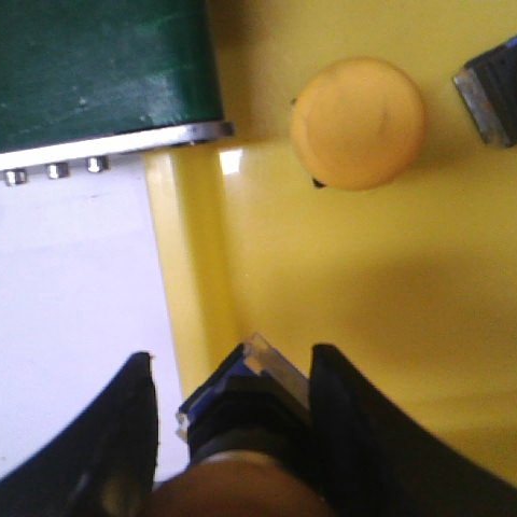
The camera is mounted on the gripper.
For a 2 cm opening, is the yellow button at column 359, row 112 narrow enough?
No
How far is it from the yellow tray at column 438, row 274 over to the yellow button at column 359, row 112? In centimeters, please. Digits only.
10.8
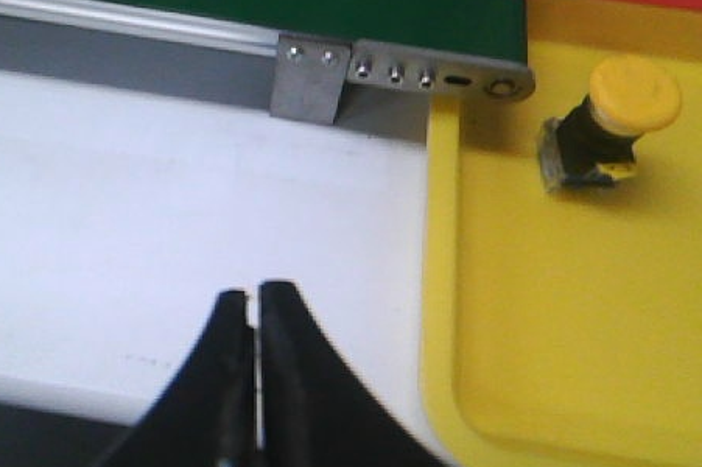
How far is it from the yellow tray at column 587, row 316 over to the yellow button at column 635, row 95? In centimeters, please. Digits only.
10.1
